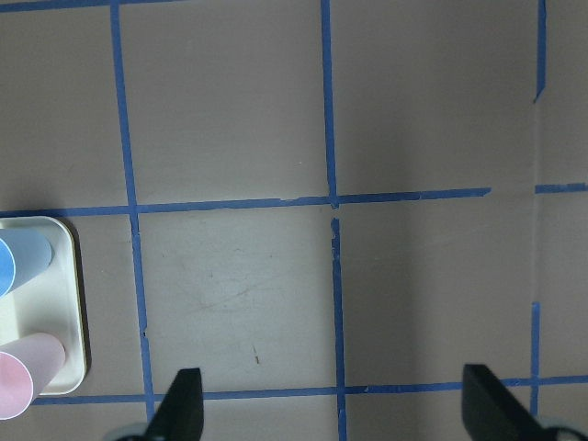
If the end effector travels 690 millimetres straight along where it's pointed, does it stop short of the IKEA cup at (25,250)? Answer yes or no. No.
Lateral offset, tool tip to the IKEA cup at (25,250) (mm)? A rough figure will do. Left 306 millimetres.
